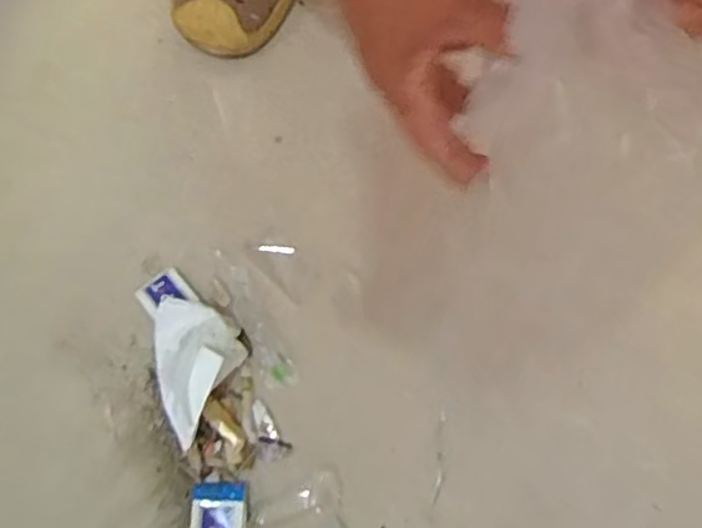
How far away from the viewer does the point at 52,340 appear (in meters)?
0.48

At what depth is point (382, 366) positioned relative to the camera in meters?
0.48

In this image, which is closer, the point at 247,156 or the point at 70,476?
the point at 70,476

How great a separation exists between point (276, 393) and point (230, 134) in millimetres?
183

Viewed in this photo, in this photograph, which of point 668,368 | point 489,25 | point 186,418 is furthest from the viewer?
point 668,368

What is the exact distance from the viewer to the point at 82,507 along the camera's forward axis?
1.513 feet

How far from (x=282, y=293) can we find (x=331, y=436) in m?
0.10

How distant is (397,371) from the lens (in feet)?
1.58

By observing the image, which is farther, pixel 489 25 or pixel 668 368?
pixel 668 368

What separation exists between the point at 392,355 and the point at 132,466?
173 mm

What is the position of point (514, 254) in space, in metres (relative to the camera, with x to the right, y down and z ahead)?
(0.112, -0.007, 0.505)

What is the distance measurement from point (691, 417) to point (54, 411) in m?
0.41

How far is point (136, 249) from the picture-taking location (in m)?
0.50

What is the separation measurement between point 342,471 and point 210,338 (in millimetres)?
114

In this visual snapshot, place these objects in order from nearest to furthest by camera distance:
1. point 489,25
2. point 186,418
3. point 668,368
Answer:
point 489,25 → point 186,418 → point 668,368

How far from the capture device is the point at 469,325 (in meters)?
0.49

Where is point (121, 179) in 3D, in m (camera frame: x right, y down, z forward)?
(-0.159, -0.059, 0.512)

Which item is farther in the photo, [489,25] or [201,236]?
[201,236]

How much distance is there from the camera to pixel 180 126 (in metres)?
0.52

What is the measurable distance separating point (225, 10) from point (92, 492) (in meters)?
0.33

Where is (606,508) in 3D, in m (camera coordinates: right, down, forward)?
(0.158, 0.150, 0.466)

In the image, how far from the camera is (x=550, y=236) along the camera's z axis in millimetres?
510

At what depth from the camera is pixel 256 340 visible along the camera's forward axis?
0.48m
